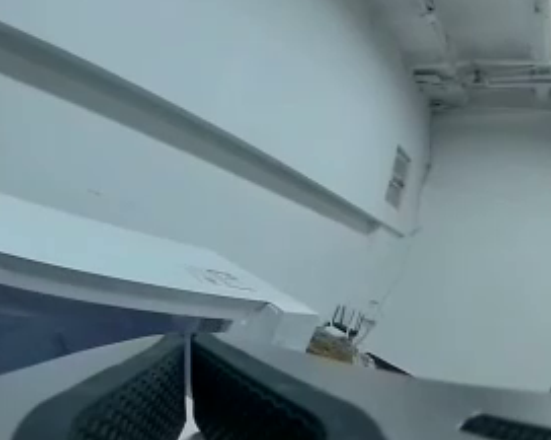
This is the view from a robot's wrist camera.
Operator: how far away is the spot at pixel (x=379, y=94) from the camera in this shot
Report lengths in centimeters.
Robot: It's about 251.9 cm away.
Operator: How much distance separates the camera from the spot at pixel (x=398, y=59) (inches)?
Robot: Roughly 106.1 in.
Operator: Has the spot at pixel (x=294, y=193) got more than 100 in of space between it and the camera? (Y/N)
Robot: N
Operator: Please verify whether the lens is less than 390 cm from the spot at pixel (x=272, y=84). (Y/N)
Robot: Y
